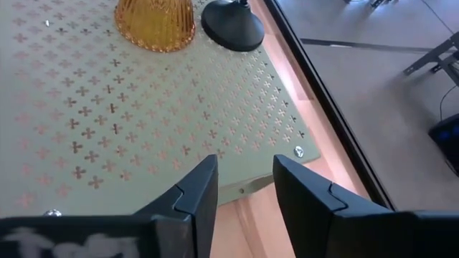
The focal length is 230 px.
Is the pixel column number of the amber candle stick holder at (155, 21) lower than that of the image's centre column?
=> yes
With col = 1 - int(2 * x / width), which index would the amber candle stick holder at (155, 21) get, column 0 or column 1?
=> column 1
